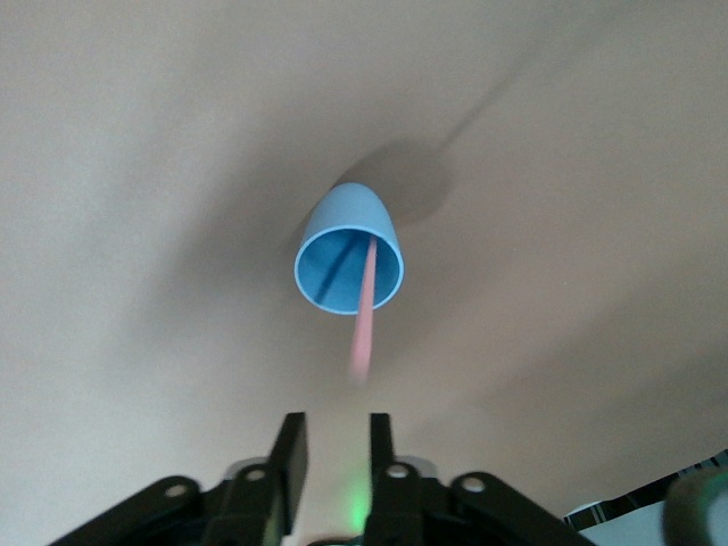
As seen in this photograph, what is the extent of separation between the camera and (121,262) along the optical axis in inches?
16.56

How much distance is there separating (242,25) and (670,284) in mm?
469

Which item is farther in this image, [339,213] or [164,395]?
[164,395]

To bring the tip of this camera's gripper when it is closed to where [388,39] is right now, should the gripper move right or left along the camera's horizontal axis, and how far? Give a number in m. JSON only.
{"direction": "right", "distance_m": 0.027}

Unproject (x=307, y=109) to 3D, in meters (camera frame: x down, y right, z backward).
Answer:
(-0.131, -0.047, -0.348)

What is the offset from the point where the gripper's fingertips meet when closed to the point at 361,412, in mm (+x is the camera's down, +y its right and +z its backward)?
(115, 4, -395)

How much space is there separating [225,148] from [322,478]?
491 mm

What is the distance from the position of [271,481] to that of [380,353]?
15.31 inches

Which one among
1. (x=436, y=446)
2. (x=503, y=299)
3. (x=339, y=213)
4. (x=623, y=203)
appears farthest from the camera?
(x=436, y=446)

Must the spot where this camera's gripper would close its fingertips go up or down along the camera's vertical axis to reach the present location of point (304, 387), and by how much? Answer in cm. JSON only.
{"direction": "down", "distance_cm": 7.5}

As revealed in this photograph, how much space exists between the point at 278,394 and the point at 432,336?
0.202 m

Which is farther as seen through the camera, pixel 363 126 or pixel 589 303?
pixel 589 303

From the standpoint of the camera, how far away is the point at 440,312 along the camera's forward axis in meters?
0.469

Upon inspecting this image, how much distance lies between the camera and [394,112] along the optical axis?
0.351 m

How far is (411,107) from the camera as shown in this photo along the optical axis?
34.9cm

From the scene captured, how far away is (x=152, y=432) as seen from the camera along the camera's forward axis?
1.854ft

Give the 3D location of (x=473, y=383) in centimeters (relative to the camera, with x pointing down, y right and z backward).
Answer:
(13.2, 13.0, -53.3)

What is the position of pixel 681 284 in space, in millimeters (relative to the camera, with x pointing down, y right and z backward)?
(11, 328, -454)

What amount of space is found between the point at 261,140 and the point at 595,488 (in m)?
0.698

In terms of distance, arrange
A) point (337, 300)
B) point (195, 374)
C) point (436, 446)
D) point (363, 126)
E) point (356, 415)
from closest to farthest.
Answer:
1. point (337, 300)
2. point (363, 126)
3. point (195, 374)
4. point (356, 415)
5. point (436, 446)

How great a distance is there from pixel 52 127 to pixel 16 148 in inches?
1.53

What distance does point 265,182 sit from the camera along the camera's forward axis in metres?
0.381

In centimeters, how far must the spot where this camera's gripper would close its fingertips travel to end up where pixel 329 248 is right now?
22.3

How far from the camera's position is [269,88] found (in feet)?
1.108

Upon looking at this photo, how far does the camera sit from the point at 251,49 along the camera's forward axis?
0.323 metres

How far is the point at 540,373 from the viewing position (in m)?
0.526

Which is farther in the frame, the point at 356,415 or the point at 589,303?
the point at 356,415
